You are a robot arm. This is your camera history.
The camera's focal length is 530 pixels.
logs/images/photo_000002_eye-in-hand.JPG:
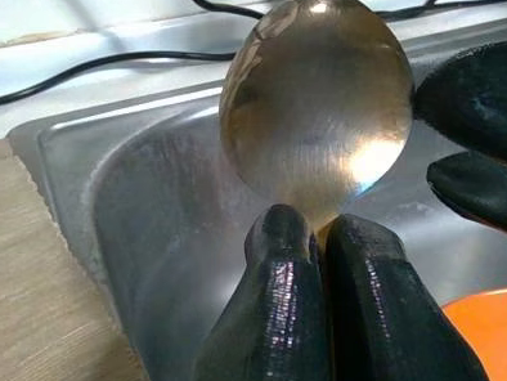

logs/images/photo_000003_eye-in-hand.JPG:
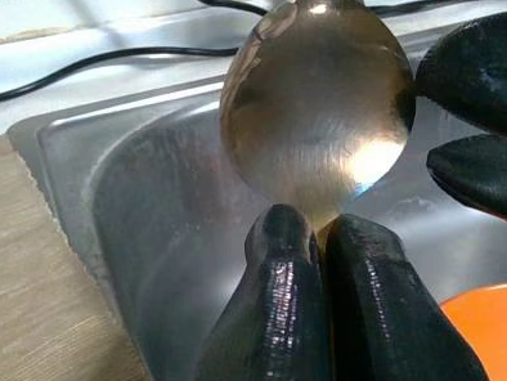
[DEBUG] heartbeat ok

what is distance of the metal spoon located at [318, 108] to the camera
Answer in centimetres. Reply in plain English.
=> The distance between the lens and the metal spoon located at [318, 108] is 11.4 cm.
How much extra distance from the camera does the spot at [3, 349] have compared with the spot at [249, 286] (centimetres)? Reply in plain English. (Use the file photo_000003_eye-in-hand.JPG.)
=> The camera's distance to the spot at [3, 349] is greater than its distance to the spot at [249, 286] by 10.6 cm.
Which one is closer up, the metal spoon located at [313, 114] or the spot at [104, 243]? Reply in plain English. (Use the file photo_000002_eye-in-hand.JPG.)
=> Between the spot at [104, 243] and the metal spoon located at [313, 114], the nearer to the camera turns out to be the metal spoon located at [313, 114].
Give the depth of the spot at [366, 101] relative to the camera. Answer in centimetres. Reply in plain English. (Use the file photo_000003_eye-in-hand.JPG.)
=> From where the picture was taken, the spot at [366, 101] is about 11.4 cm away.
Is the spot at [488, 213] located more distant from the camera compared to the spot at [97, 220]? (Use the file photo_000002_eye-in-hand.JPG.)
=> No.
